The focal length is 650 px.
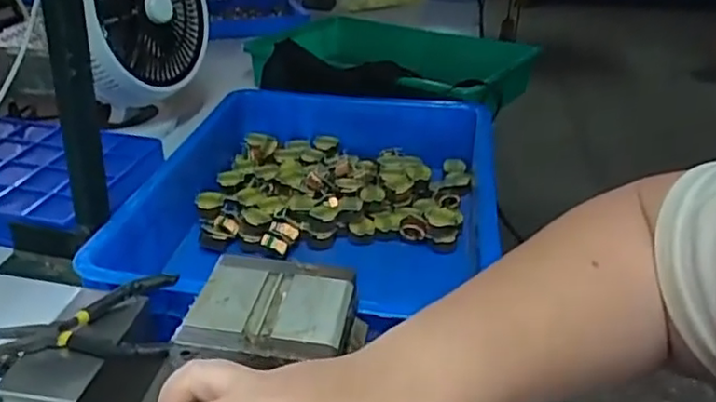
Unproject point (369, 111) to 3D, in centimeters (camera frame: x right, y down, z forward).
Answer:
(1.3, -11.0, 80.0)

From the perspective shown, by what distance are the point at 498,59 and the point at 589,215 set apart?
2.488 feet

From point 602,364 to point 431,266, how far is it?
327 mm

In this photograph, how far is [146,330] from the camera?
1.559 ft

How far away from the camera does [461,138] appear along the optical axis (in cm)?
78.9

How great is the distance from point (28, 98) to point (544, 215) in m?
2.310

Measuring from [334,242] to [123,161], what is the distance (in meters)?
0.282

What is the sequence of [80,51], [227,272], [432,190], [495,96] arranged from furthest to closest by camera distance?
[495,96], [432,190], [80,51], [227,272]

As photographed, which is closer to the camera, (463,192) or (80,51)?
(80,51)

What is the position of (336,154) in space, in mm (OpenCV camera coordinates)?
(-28, -57, 803)

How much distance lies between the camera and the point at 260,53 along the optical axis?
1.078 meters

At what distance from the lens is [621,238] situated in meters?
0.376

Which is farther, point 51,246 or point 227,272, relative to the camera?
point 51,246

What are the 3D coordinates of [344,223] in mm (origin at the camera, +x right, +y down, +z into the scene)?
(-15, 24, 672)

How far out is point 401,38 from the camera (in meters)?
1.193

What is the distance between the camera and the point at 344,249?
66.5cm

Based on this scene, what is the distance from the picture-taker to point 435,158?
0.813m

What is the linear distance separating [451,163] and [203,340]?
493 millimetres

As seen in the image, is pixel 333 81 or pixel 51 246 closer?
pixel 51 246

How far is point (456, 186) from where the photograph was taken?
29.73 inches

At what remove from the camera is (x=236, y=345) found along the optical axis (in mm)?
352

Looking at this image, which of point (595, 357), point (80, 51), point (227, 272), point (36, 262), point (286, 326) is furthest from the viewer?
point (36, 262)

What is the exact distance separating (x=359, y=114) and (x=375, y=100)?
0.026 m
